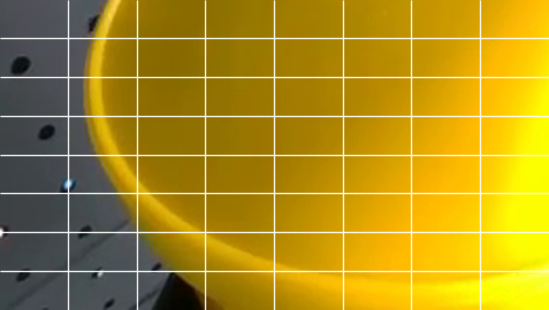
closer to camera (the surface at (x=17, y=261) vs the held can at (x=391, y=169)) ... held can at (x=391, y=169)
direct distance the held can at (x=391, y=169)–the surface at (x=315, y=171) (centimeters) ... 0.7
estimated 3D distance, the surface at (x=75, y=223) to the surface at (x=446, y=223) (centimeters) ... 21.0
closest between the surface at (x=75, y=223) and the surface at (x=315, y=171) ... surface at (x=315, y=171)
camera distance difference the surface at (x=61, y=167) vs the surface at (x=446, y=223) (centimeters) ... 17.3
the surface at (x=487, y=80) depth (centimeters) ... 6.6
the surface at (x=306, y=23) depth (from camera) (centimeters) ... 7.0
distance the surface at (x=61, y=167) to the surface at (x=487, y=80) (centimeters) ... 18.9
